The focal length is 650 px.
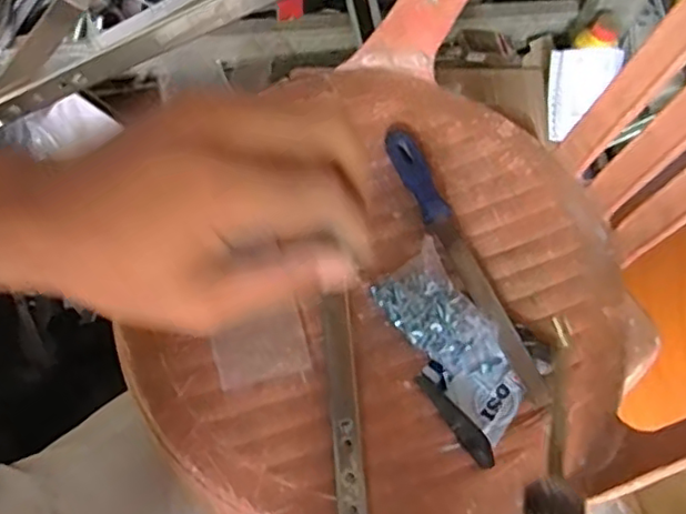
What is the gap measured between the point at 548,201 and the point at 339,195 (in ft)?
1.071

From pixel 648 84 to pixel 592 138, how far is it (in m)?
0.057

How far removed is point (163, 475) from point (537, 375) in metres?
0.306

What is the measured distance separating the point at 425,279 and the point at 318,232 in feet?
0.805

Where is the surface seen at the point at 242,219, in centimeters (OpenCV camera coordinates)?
(-3.7, -1.3, 23.3)

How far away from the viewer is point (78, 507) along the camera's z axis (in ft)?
1.635

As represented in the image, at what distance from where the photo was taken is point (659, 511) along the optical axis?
832 millimetres

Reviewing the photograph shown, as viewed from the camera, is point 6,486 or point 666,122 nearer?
point 666,122

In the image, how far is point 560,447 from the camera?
0.435 metres

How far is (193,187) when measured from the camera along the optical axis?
0.231m

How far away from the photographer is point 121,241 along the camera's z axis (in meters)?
0.231

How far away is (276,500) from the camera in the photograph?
403mm

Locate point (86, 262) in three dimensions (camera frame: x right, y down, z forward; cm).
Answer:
(-9.6, 0.2, 23.6)

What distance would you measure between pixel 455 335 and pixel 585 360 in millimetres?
89

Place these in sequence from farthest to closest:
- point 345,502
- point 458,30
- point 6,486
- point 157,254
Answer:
point 458,30 → point 6,486 → point 345,502 → point 157,254

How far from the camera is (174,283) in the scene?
0.237 meters

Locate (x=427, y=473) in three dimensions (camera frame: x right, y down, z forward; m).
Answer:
(0.054, 0.141, 0.424)

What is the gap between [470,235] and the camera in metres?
0.521

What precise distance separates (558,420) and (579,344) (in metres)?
0.058

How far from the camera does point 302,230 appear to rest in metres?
0.243

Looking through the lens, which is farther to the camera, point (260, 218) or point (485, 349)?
point (485, 349)

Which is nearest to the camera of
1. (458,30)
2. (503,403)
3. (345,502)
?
(345,502)

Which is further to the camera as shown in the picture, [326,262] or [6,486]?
[6,486]
